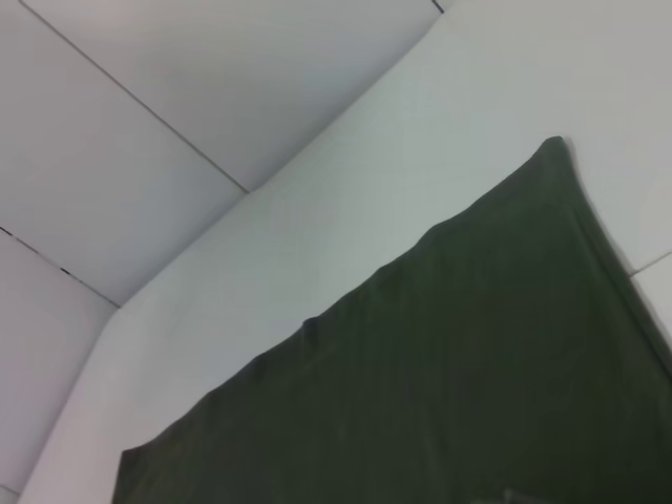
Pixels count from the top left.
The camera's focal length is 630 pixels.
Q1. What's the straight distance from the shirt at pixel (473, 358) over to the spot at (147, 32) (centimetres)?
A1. 69.2 centimetres

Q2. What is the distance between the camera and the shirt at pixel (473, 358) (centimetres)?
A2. 36.9 centimetres

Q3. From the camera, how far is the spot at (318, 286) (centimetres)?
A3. 59.3 centimetres

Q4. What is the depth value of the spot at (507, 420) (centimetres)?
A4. 32.0 centimetres

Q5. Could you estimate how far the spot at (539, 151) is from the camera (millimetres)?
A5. 452 millimetres

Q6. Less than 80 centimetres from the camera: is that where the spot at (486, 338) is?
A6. Yes

